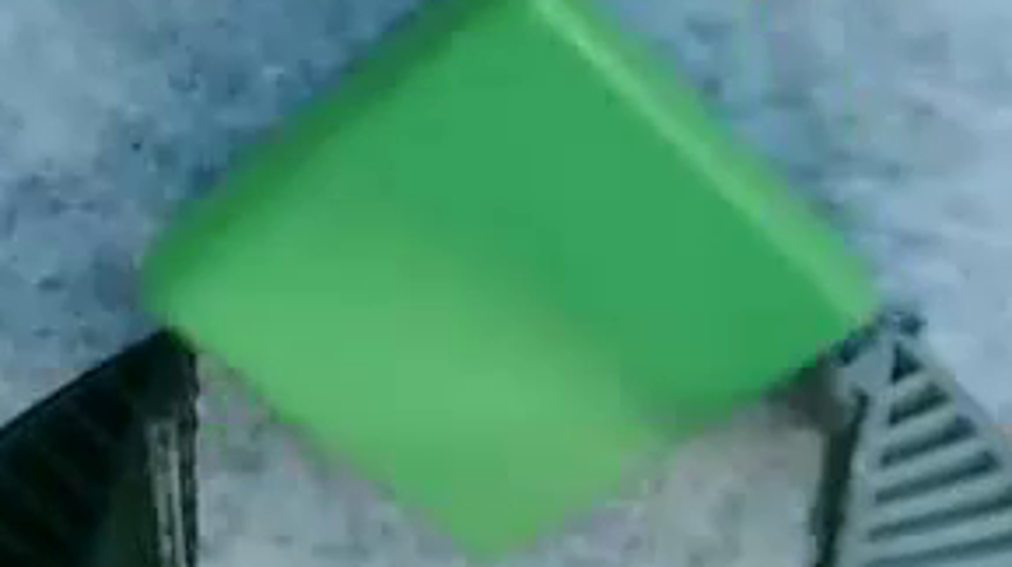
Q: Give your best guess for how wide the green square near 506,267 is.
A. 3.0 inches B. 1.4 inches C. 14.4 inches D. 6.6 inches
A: B
